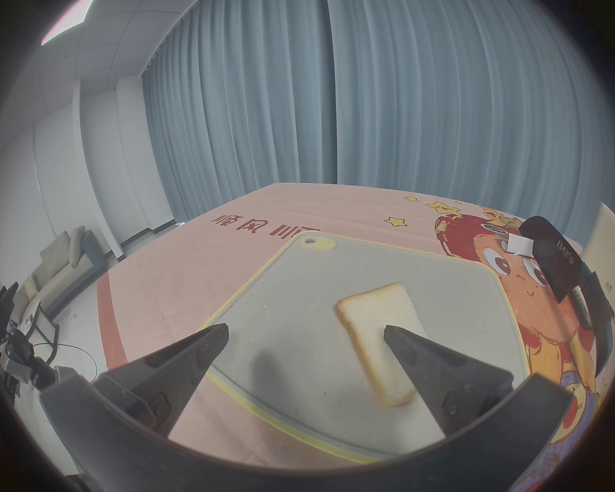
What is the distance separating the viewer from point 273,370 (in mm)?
89

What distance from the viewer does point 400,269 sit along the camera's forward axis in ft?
0.51

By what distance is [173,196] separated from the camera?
2.20 m

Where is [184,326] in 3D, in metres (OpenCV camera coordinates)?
(-0.108, 0.071, 0.117)

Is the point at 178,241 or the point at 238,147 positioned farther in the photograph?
the point at 238,147

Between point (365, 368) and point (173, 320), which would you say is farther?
point (173, 320)

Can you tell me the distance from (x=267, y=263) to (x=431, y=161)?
0.95 m

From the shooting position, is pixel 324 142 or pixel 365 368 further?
pixel 324 142

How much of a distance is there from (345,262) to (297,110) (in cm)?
105.4

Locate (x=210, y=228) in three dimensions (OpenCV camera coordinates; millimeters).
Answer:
(-184, -34, 291)

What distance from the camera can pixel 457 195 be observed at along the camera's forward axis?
2.216ft

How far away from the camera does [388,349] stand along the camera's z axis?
0.09m

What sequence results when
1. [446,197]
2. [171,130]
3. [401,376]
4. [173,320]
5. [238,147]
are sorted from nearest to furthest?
[401,376], [173,320], [446,197], [238,147], [171,130]

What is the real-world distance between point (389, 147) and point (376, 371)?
97.0 centimetres

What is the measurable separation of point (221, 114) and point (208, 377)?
1.67m

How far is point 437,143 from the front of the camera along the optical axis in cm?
60.9

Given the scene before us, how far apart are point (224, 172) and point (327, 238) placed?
1568 mm

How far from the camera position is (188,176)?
67.01 inches

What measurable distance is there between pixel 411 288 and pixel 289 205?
0.29 meters

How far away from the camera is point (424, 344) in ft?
0.21

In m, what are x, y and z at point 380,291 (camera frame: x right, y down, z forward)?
(0.060, 0.037, 0.126)

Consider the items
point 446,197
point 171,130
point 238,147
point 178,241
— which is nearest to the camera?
point 178,241

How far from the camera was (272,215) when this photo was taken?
1.015ft
